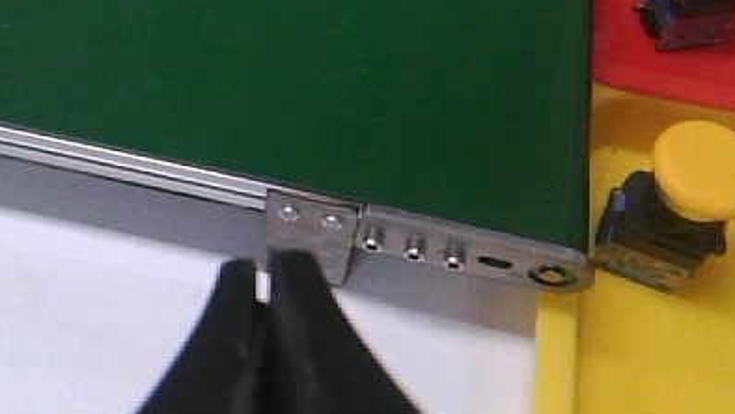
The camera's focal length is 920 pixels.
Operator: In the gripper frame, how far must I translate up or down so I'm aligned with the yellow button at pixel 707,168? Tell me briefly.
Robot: It's 6.9 centimeters down.
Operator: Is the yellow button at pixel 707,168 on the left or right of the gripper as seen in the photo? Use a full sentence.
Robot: To center on the yellow button at pixel 707,168, the arm must translate right.
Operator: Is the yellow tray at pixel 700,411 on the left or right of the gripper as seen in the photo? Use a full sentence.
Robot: To center on the yellow tray, the arm must translate right.
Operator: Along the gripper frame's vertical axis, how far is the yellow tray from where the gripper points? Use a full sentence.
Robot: From the hand camera's perspective, the yellow tray is offset from the gripper centerline by 16.7 centimeters down.
